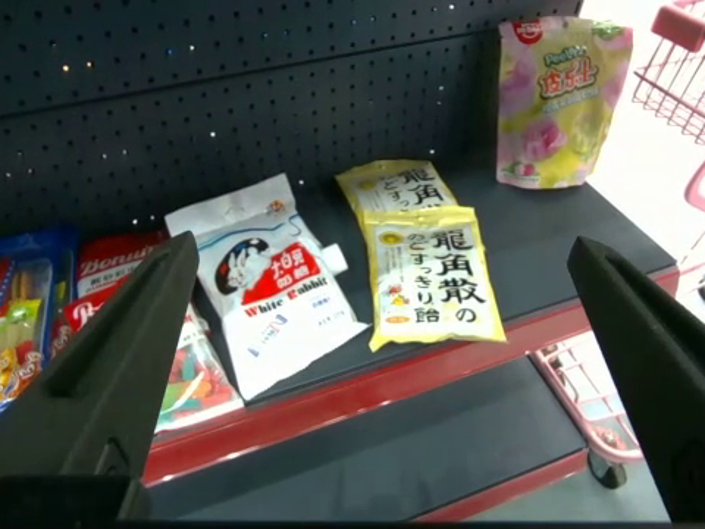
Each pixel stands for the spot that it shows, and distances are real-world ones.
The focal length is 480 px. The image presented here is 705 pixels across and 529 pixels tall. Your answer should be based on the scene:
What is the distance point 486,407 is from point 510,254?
0.390 m

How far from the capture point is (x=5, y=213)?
52.4 centimetres

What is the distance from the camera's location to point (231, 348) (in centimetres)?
45.4

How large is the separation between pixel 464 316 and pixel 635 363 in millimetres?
378

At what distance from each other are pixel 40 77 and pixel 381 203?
374 mm

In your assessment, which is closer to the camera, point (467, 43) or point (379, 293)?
point (379, 293)

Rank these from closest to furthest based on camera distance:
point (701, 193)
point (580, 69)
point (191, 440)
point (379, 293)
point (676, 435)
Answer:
point (676, 435)
point (191, 440)
point (379, 293)
point (580, 69)
point (701, 193)

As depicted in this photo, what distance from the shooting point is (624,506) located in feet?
2.817

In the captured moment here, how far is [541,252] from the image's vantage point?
569 mm

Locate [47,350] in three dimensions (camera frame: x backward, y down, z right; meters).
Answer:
(-0.447, 0.081, -0.286)

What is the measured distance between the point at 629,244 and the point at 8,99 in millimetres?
682

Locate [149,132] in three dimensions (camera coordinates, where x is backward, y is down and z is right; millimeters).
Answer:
(-526, -143, -223)

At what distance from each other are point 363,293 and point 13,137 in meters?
0.386

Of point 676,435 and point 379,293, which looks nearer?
point 676,435

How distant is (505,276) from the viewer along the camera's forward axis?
0.541 metres

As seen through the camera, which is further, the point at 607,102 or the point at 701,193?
the point at 701,193

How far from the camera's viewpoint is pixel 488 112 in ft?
2.209

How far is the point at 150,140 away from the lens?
1.742 ft

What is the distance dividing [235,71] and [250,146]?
91 millimetres

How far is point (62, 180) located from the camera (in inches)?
20.61

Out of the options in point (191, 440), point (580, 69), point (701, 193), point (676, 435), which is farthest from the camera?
point (701, 193)

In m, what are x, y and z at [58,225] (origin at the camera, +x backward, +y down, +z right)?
(-0.554, -0.045, -0.342)

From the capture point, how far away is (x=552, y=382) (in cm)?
86.0
